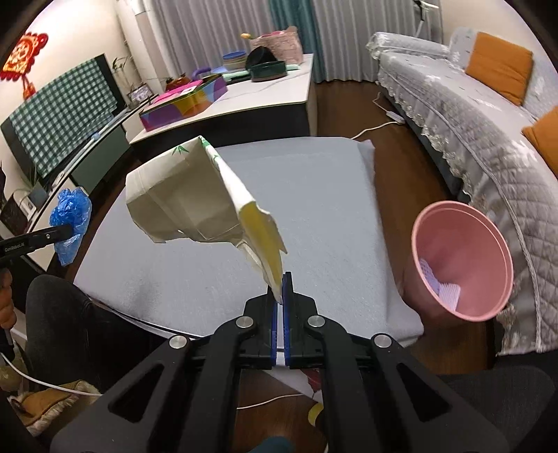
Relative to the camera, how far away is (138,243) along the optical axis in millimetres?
382

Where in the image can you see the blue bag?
(70, 216)

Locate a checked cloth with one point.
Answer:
(63, 115)

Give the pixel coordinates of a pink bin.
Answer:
(464, 258)

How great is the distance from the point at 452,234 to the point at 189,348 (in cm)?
53.4

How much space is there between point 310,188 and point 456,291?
17.51 inches

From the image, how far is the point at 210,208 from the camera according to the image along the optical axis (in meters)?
0.134

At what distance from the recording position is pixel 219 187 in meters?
0.125

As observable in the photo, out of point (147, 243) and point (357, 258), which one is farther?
point (147, 243)

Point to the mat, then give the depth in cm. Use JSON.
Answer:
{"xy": [314, 216], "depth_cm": 33.8}

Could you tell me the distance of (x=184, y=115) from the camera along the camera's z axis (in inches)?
20.01

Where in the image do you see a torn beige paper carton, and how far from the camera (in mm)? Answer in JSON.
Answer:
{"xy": [188, 199], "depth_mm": 129}

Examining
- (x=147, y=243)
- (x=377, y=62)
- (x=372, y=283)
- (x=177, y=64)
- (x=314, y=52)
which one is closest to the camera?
(x=372, y=283)

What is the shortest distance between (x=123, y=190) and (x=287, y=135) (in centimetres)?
53.3

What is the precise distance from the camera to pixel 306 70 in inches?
26.41

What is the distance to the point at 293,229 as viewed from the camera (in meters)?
0.330

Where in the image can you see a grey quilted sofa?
(464, 115)

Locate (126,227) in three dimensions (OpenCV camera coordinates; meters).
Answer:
(-0.371, -0.003, 0.427)

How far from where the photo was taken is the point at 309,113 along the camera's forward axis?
471 millimetres

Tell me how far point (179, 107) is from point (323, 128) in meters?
0.879

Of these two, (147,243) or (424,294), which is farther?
(147,243)

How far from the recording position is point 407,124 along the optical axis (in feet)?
3.429

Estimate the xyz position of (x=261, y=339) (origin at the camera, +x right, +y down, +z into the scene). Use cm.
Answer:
(-0.7, 4.1, 7.2)
